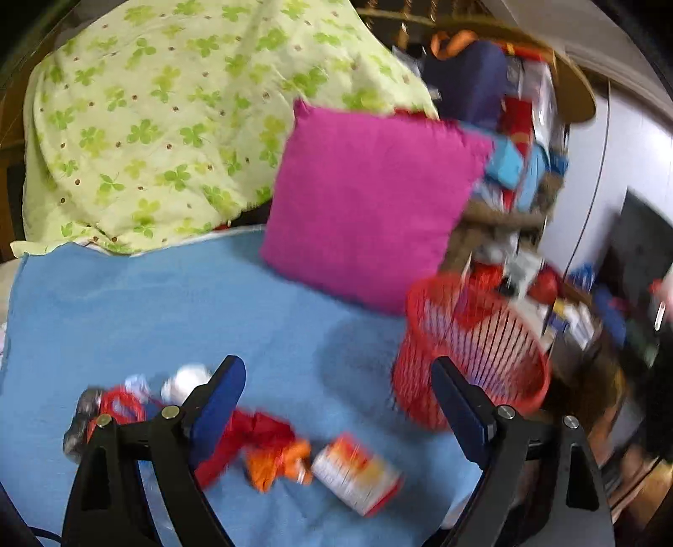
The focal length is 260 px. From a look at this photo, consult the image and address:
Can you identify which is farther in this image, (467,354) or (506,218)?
(506,218)

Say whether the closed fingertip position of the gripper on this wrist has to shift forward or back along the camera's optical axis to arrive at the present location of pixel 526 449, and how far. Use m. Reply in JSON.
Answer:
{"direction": "back", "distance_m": 0.082}

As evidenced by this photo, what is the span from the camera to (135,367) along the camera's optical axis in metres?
0.28

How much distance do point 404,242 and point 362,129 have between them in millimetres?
210

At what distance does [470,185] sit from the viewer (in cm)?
35.1

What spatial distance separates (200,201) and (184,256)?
0.27 m

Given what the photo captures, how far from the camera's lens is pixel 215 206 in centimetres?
75.7

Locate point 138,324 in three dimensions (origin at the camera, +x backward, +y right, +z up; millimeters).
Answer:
(-349, -343, -61)

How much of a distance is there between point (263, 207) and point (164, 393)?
70.3cm

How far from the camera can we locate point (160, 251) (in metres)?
0.56

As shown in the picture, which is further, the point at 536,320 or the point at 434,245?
the point at 536,320

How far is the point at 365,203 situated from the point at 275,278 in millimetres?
254

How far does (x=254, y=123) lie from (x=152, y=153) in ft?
1.22

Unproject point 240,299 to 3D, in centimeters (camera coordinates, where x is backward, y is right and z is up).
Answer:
(-45.7, -17.7, -1.9)

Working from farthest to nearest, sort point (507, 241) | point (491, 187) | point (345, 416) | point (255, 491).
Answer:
point (507, 241) > point (491, 187) > point (345, 416) > point (255, 491)

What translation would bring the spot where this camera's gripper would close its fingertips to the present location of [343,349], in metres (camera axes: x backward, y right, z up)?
(-0.274, 0.011, -0.062)

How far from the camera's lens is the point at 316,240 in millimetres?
445

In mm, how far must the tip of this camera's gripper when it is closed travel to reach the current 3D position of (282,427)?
151

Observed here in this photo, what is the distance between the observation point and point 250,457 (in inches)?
8.12

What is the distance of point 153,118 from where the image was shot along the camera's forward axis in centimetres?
56.0

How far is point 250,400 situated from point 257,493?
123mm

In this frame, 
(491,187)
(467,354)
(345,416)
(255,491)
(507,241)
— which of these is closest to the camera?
(255,491)

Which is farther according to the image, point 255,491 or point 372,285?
point 372,285

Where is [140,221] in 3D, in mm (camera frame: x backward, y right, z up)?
(-597, -591, 204)

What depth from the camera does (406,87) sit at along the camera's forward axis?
525 mm

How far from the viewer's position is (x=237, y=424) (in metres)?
0.21

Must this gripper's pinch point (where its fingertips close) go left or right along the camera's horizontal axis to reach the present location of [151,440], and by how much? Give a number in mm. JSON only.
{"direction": "left", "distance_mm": 55}
